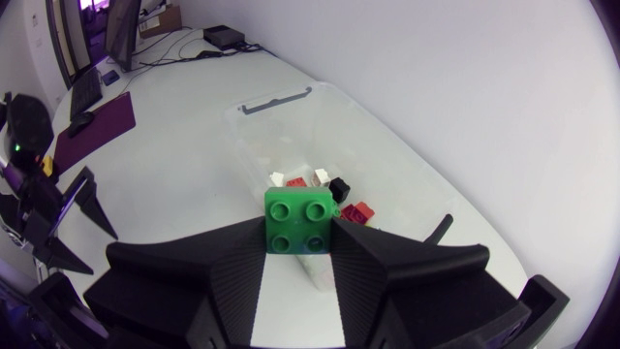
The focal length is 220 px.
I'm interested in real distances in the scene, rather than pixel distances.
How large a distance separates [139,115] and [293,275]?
583 millimetres

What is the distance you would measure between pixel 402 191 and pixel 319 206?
235 millimetres

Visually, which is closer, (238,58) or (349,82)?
(349,82)

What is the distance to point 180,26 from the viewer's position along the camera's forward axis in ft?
5.131

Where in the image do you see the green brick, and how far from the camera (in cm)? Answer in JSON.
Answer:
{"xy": [298, 221], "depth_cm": 9.7}

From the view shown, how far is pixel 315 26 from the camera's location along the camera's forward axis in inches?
23.52

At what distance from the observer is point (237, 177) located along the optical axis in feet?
1.372

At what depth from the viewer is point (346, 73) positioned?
60.9cm

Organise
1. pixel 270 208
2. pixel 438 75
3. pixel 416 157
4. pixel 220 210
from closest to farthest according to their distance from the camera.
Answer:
pixel 270 208 < pixel 416 157 < pixel 220 210 < pixel 438 75

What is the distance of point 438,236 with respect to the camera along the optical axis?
7.22 inches

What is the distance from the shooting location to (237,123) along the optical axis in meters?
0.293

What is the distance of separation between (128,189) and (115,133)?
0.219 metres

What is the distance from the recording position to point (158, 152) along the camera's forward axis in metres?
0.430

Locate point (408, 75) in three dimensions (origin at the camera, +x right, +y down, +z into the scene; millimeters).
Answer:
(262, -216, 464)

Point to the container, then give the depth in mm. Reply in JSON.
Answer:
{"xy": [276, 121], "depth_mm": 336}

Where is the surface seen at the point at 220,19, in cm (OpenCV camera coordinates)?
(-46.6, -82.6, 101.2)

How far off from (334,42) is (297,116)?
1.229 feet

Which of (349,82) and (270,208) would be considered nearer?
(270,208)

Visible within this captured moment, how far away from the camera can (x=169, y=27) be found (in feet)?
4.892
